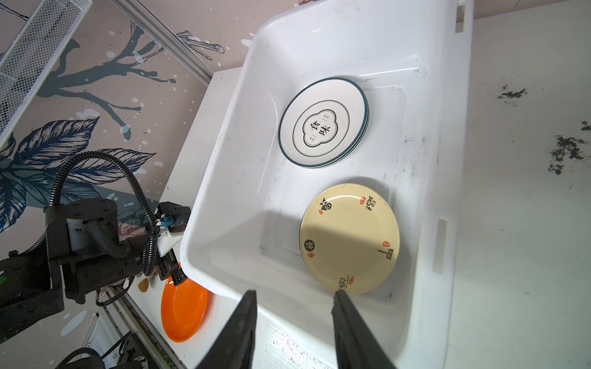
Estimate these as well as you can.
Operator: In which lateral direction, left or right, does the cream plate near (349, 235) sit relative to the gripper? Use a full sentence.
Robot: Aligning the TCP with the cream plate near (349, 235) requires a shift to the right.
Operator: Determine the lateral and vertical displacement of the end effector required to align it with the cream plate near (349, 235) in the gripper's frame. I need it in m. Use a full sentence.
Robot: The alignment correction needed for the cream plate near (349, 235) in the gripper frame is 0.088 meters right and 0.125 meters down.
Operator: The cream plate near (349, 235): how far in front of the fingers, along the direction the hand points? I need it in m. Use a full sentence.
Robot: For the fingertips to be even with the cream plate near (349, 235), the arm must advance 0.188 meters.
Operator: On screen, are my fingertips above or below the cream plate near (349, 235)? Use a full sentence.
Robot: The fingertips appear below the cream plate near (349, 235) in the photo.
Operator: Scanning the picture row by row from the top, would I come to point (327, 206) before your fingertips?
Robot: Yes.
